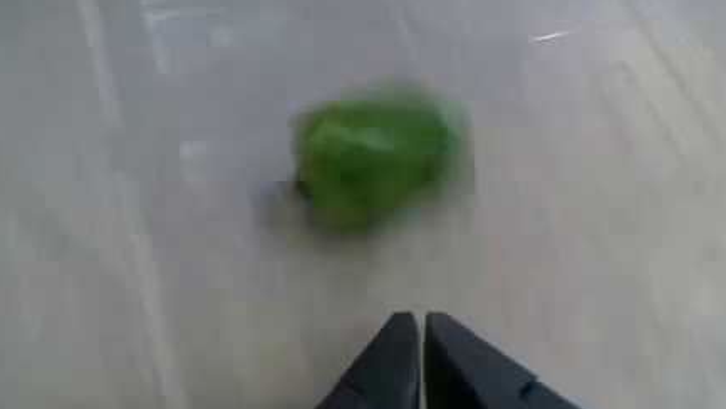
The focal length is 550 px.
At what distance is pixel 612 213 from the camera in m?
0.13

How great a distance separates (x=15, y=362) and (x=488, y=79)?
123 mm

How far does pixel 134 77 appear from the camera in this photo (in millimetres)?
133

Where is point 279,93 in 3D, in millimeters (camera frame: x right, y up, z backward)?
(-20, 27, -134)

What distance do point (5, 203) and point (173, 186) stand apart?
3.4 centimetres

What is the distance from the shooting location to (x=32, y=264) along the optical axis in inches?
4.34

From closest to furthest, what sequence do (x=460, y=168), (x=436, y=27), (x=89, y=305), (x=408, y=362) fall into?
(x=408, y=362) → (x=89, y=305) → (x=460, y=168) → (x=436, y=27)

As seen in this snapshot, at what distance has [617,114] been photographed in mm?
143

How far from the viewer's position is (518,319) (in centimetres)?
11.5

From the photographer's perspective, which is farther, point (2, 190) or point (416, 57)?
point (416, 57)

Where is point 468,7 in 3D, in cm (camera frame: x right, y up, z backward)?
(2.9, 5.5, -15.5)

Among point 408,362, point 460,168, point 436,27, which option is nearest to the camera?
point 408,362

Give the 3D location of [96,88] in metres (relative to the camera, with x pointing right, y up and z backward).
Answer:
(-0.062, 0.027, -0.131)

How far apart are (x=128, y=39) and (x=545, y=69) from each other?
10.7 centimetres

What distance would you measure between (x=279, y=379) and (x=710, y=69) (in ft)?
0.48

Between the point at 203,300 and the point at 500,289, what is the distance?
0.06m

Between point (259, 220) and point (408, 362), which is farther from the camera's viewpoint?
point (259, 220)

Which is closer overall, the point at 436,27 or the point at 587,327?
the point at 587,327

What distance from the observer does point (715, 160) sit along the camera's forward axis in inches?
5.58

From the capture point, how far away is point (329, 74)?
0.453 ft

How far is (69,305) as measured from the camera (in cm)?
10.7

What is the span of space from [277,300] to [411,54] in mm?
74

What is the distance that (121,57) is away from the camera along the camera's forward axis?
13.5 centimetres
